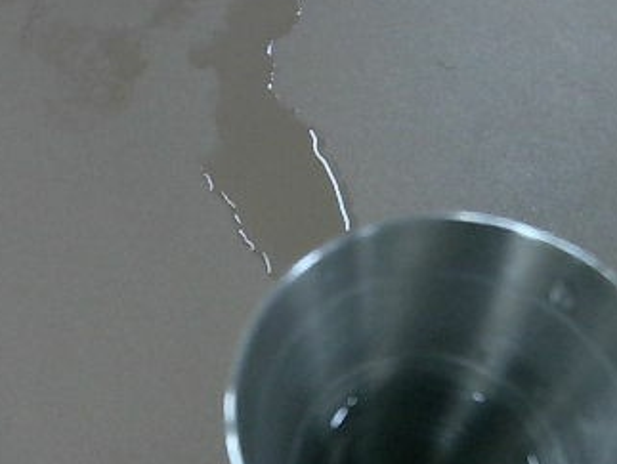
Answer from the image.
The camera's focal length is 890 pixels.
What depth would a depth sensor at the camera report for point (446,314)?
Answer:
107 millimetres.
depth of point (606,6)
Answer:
297 millimetres.
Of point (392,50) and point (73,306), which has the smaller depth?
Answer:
Point (73,306).
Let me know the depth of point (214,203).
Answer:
244 millimetres.
